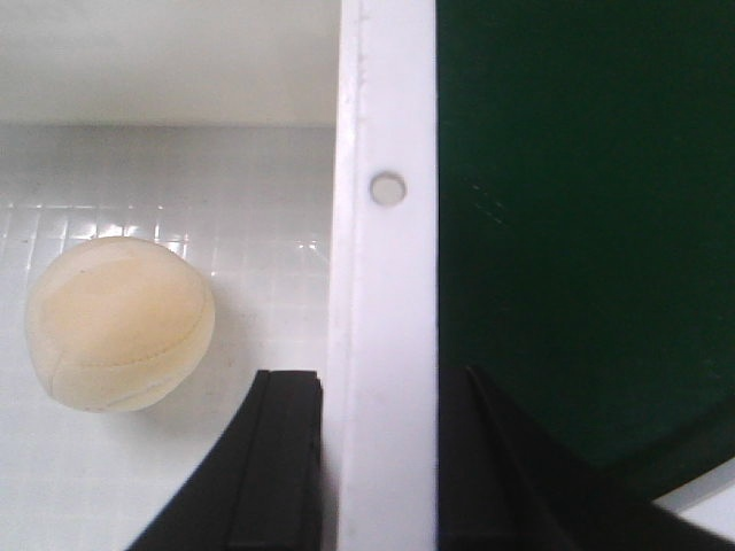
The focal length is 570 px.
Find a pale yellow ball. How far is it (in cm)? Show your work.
Position in the image: (121, 325)
Endpoints: (120, 237), (120, 411)
Apparent span = 411 - 237 = 174 px
Actual span ≈ 8.2 cm
Distance = focal length * actual span / apparent span = 570 * 8.2 / 174 = 26.9 cm
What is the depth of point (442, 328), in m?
0.331
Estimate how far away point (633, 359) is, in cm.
33.2
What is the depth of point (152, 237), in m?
0.329
